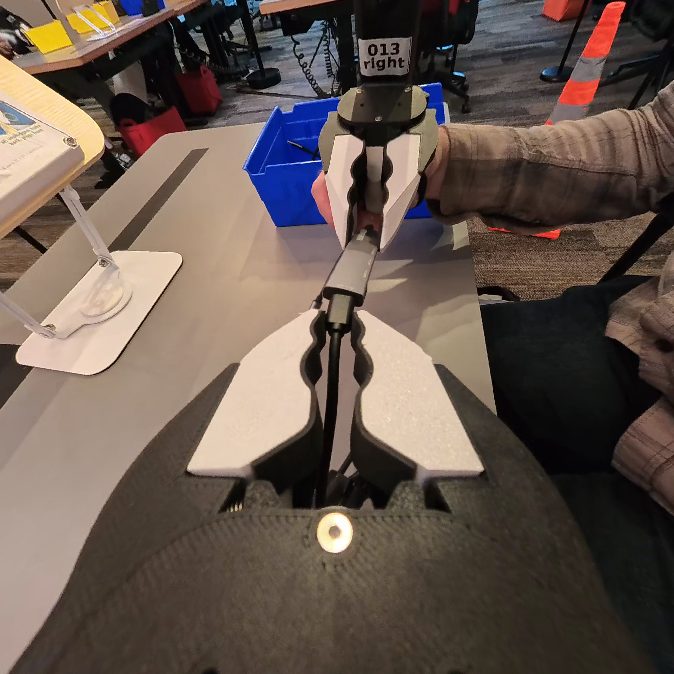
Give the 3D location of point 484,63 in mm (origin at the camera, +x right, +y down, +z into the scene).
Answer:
(1359, -2514, 2598)

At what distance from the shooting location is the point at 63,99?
35.6 centimetres

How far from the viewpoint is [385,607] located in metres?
0.041

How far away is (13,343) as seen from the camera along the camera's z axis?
1.360 ft

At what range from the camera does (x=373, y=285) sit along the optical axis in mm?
377

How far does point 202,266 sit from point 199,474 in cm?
45.3

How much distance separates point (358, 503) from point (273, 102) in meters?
3.625

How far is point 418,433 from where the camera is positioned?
0.231ft

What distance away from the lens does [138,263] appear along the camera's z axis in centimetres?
47.1

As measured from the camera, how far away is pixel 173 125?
7.698 ft

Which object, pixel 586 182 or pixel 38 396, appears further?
pixel 38 396

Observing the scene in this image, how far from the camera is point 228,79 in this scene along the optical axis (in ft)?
11.224

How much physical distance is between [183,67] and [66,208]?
1.904 metres

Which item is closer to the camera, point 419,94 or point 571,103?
point 419,94

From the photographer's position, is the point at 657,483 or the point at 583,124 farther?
the point at 583,124

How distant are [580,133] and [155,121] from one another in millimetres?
2970

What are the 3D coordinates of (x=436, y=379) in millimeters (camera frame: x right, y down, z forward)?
(30, 13, 87)
